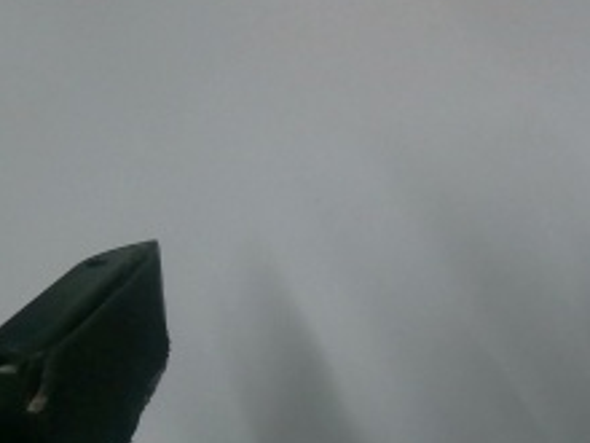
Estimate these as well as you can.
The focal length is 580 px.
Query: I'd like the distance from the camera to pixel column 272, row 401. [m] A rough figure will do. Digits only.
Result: 0.14
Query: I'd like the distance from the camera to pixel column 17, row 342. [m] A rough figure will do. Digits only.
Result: 0.07
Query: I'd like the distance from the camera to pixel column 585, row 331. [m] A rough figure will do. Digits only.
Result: 0.13
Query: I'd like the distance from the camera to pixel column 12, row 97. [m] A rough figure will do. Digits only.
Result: 0.22
